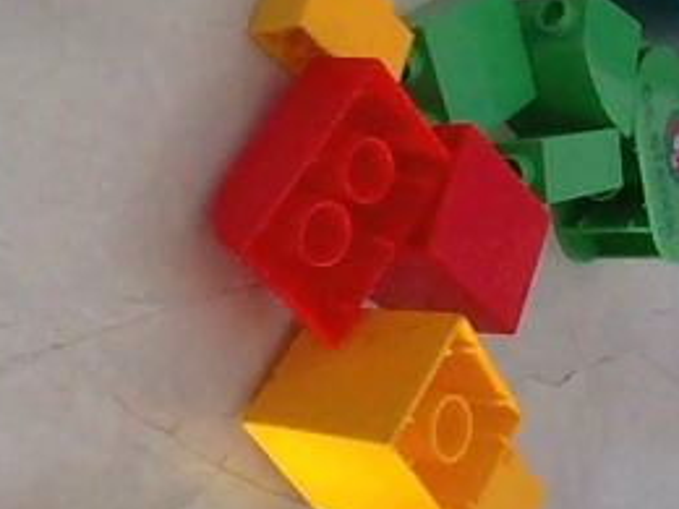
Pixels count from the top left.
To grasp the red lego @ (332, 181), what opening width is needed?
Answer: 36 millimetres
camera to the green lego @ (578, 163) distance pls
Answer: 251 millimetres
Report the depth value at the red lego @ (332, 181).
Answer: 197 millimetres
